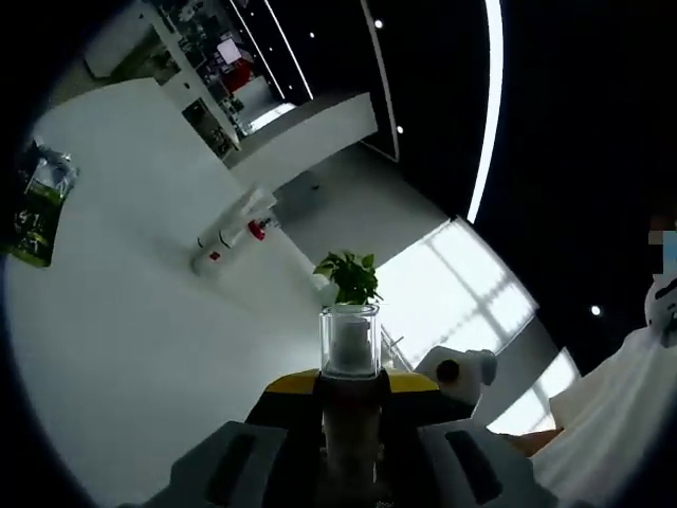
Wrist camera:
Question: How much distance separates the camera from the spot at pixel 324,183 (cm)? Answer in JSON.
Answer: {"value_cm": 349.8}

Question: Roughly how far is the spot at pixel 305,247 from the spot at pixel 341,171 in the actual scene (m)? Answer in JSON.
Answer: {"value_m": 1.470}

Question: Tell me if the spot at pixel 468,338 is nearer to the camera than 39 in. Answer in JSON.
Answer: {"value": false}

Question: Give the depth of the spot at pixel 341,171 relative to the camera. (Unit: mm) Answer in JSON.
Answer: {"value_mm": 3535}

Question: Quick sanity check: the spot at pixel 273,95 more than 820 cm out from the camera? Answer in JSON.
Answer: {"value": false}

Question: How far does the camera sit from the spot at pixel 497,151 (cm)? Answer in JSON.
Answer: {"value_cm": 173.2}

